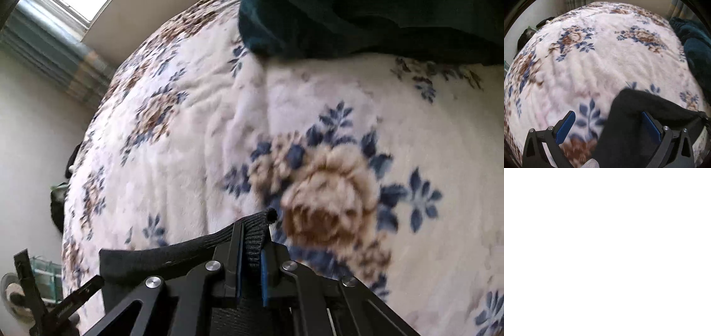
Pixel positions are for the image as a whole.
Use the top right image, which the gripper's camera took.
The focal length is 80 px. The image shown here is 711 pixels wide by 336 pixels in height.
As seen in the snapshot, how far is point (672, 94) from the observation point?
0.598ft

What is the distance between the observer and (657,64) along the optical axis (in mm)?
213

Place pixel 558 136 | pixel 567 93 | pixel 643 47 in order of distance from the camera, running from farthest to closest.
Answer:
pixel 643 47 > pixel 567 93 > pixel 558 136

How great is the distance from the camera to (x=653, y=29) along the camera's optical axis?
0.30 m

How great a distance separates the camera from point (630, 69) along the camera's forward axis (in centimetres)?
19.4

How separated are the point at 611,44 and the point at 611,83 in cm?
13.5

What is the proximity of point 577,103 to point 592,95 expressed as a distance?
0.04 metres

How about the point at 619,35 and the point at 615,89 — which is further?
the point at 619,35

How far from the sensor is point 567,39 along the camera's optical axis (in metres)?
0.23

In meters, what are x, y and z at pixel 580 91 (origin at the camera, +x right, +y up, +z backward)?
(-0.065, -0.008, -0.168)

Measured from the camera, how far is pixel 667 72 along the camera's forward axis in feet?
0.68

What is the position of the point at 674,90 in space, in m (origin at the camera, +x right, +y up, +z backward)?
(0.205, -0.009, -0.188)

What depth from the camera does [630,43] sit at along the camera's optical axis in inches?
9.16

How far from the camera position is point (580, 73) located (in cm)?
18.1

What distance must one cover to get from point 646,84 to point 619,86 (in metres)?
0.07

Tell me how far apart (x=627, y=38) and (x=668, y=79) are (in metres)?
0.20

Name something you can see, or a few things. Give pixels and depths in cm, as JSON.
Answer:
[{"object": "floral fleece blanket", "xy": [607, 58], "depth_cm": 20.0}]

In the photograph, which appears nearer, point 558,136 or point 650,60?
point 558,136
